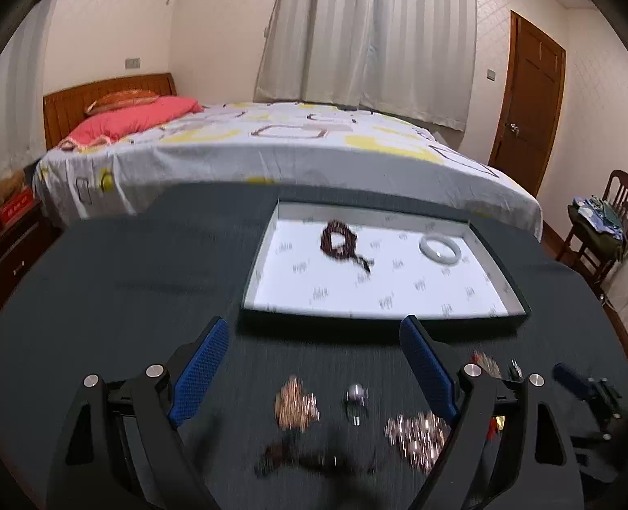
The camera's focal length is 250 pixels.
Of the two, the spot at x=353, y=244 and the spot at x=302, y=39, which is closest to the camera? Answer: the spot at x=353, y=244
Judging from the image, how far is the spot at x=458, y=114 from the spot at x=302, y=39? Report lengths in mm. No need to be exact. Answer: roughly 1320 mm
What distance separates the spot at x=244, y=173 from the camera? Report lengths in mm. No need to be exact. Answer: roughly 559 mm
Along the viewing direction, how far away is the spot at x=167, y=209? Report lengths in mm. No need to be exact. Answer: roughly 412 mm
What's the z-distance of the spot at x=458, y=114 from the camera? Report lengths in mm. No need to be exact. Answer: roughly 1495 mm
